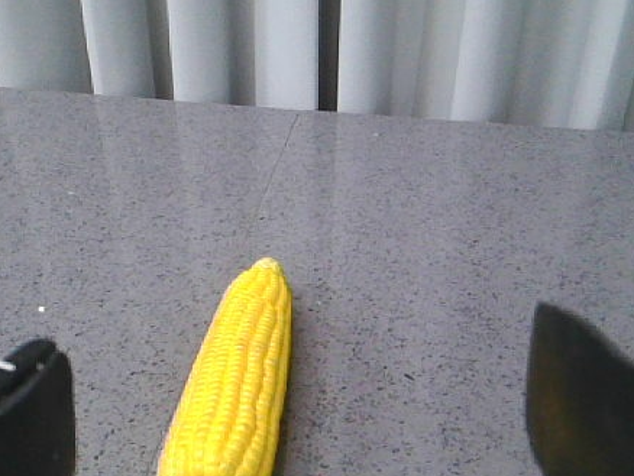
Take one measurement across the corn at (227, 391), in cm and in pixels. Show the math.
Actual size ≈ 4.8 cm
Endpoints: (188, 382), (283, 406)
Apparent size = √((283 - 188)² + (406 - 382)²) = 98 px
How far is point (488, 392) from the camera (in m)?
0.393
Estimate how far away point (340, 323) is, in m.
0.444
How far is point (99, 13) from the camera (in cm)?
72.6
